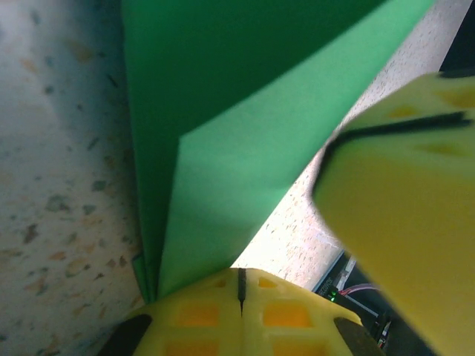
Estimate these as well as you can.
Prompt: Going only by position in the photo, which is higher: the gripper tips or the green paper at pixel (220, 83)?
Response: The green paper at pixel (220, 83)

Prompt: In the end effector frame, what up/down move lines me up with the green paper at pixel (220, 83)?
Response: Up: 67mm

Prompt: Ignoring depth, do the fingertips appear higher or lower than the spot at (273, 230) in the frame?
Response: Lower

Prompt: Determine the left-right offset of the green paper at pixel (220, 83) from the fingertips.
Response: Left: 3mm

